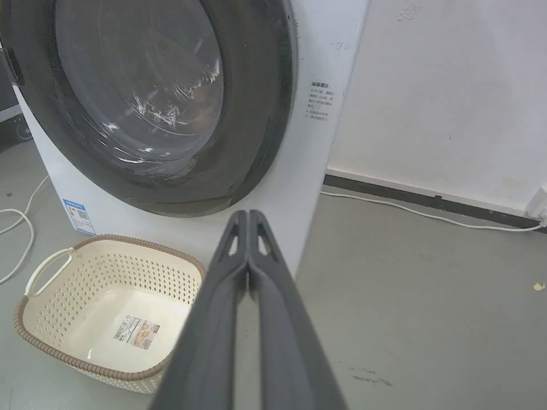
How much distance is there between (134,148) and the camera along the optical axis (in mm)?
499

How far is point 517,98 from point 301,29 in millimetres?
771

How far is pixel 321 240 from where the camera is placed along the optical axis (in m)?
0.849

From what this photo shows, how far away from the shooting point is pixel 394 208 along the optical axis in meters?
1.001

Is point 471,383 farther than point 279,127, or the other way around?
point 471,383

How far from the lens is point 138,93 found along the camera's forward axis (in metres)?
0.463

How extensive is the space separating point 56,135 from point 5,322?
43.2 cm

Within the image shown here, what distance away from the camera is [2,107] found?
0.941m

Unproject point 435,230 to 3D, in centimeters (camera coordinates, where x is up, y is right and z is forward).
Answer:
(-8.1, 50.4, 93.3)

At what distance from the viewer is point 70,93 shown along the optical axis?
444mm

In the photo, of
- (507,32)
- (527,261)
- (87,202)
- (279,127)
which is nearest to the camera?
(279,127)

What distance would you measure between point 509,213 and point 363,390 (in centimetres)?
78.5

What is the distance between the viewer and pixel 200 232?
1.877 feet

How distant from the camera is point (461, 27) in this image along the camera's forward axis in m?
0.717

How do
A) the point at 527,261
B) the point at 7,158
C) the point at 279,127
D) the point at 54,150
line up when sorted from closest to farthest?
the point at 279,127, the point at 54,150, the point at 527,261, the point at 7,158

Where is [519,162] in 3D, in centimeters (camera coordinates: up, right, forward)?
(12.6, 72.2, 87.8)

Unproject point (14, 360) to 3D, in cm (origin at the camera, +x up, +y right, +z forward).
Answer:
(-31.2, -51.1, 47.7)

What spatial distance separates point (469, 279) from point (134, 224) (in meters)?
0.880

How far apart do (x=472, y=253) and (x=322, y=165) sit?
71.3 cm

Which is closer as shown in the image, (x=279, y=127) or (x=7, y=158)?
(x=279, y=127)

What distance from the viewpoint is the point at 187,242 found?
60.5cm

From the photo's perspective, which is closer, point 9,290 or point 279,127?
point 279,127

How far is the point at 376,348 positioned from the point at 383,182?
564mm
